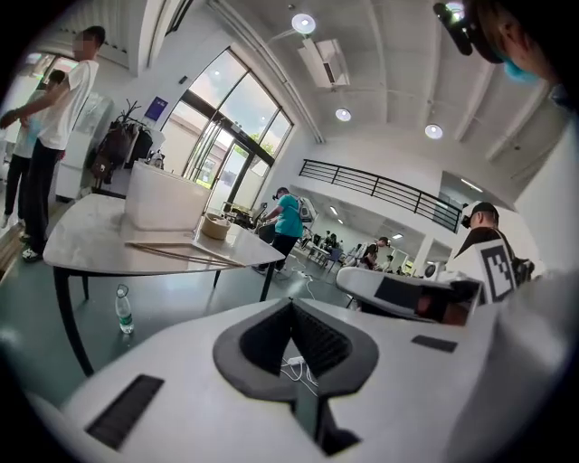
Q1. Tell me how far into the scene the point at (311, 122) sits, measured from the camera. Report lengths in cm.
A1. approx. 445.0 cm

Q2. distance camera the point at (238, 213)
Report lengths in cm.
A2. approx. 402.1 cm

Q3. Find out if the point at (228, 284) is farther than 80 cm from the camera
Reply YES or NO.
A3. YES

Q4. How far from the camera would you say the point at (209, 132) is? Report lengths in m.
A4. approx. 2.718 m

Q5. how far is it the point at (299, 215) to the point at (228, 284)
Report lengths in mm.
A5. approx. 1496 mm

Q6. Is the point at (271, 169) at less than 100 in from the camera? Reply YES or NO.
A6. NO

